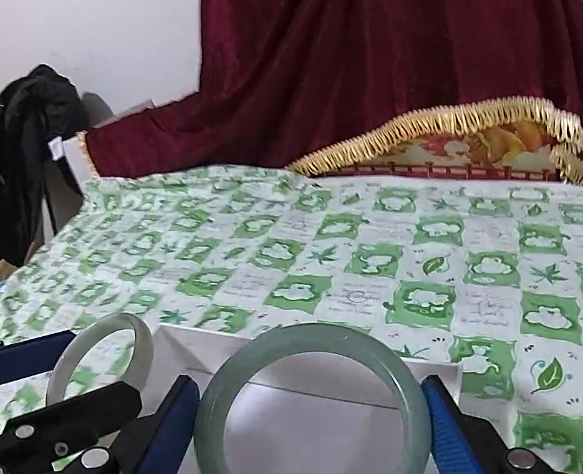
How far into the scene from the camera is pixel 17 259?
3.159 ft

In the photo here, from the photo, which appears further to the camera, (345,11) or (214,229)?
(214,229)

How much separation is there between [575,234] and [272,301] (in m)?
0.271

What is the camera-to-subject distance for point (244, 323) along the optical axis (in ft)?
0.924

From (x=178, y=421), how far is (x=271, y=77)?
391 mm

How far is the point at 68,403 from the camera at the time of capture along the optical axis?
11.1 centimetres

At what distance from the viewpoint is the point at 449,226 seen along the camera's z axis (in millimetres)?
321

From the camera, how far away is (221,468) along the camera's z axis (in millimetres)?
94

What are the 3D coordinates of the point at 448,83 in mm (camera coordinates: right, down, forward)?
(155, -160, 344)

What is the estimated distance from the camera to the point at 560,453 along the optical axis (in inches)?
5.30

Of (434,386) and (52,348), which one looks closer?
(434,386)

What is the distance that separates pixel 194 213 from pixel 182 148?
0.313ft

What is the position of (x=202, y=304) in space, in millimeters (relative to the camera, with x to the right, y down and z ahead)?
(-74, 55, 311)

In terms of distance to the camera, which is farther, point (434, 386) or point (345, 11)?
point (345, 11)

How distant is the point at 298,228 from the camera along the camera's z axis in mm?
382

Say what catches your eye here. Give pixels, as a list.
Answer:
- darker grey-green bangle [314, 436]

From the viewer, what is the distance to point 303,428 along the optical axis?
0.195 m

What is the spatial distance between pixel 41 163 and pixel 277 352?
3.431 feet
